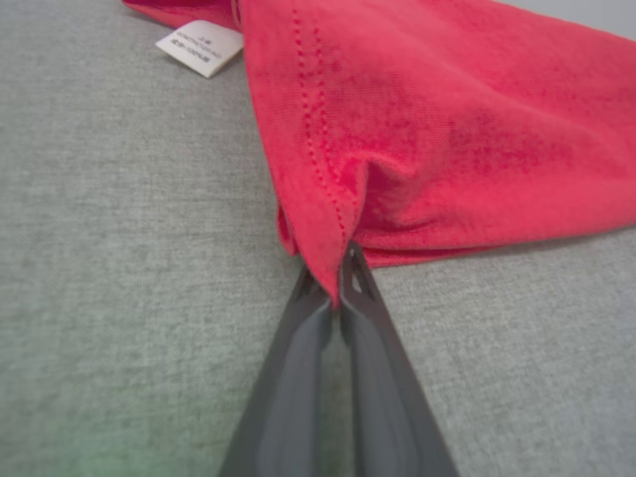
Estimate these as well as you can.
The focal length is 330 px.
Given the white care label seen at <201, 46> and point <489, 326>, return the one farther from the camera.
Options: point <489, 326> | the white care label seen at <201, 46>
the white care label seen at <201, 46>
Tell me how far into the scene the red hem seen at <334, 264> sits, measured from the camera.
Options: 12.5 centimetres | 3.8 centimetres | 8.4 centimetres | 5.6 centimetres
8.4 centimetres
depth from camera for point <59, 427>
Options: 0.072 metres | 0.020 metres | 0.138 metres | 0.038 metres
0.072 metres
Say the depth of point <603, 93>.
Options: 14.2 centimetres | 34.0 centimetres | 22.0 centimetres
14.2 centimetres
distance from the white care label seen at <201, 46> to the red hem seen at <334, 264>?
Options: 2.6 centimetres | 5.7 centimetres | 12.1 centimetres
12.1 centimetres
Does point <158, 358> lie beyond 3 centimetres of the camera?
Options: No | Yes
Yes
